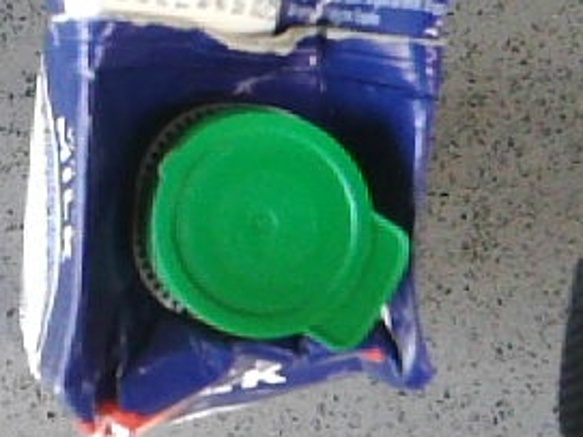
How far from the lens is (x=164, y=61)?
0.518 ft

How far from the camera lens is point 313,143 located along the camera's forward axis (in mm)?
156

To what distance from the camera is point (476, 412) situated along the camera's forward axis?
0.365 metres

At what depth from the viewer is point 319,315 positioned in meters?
0.153

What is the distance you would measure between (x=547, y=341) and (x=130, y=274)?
24.1 centimetres

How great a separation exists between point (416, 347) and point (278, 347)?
0.021 meters

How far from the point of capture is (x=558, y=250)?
0.377 metres

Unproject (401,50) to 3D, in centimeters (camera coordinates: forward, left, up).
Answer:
(15.8, -1.7, 2.5)

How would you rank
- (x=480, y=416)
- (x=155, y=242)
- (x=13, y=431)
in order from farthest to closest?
1. (x=480, y=416)
2. (x=13, y=431)
3. (x=155, y=242)

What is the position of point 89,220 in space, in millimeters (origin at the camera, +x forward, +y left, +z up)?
(157, 30, 0)

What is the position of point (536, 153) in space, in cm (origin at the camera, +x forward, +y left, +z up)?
(38.0, -8.8, 2.3)

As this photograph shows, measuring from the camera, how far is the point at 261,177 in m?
0.155

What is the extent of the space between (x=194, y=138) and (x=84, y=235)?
22 mm

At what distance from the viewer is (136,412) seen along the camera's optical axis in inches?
6.55

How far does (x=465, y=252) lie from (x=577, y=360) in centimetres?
26.1

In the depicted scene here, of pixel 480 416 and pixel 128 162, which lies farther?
pixel 480 416

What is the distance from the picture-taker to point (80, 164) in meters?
0.155

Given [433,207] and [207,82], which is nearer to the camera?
[207,82]

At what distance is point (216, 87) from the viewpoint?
0.162 meters

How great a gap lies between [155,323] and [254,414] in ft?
0.631

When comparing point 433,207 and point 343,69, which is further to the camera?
point 433,207

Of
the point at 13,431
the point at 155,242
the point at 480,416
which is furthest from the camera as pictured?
the point at 480,416

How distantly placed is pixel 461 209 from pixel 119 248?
229 mm
